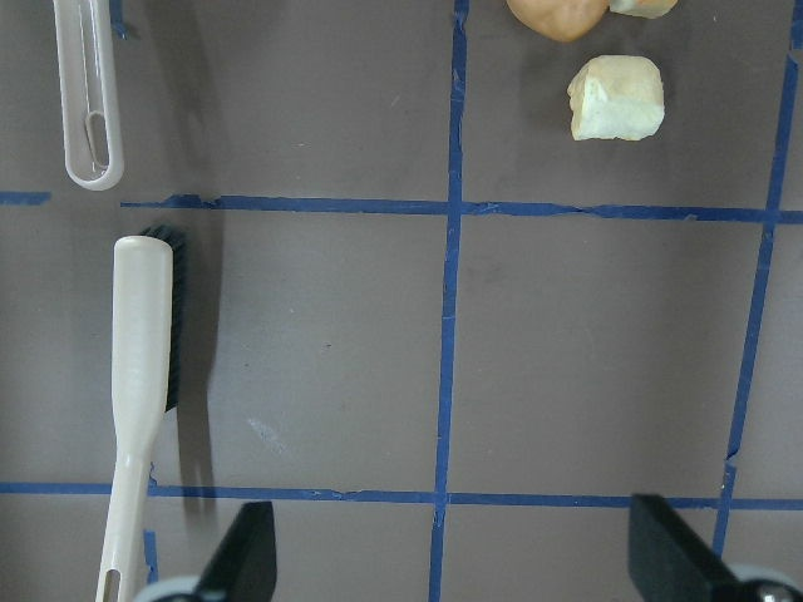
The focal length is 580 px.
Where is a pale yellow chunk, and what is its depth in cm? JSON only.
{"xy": [617, 90], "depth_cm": 37.7}
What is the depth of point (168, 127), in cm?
42.5
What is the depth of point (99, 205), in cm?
43.7
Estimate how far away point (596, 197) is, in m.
0.43
